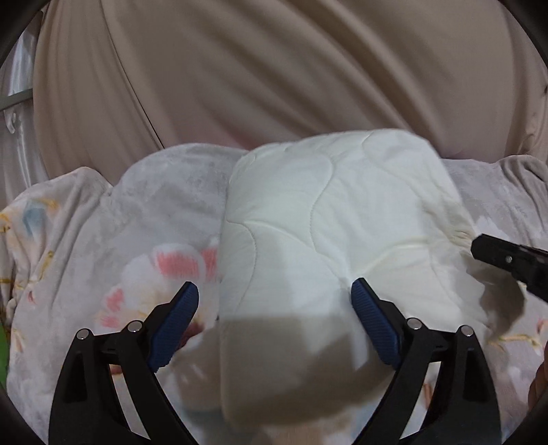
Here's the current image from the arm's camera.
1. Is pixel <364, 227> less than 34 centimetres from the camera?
Yes.
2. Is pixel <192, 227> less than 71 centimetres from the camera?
Yes.
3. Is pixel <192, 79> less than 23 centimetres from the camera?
No.
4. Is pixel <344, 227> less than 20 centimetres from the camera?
Yes.
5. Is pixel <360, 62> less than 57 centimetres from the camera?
Yes.
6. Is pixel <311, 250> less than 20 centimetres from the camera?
Yes.
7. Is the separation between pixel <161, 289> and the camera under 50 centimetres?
Yes.
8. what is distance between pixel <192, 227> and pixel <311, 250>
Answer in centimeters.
21.2 centimetres.
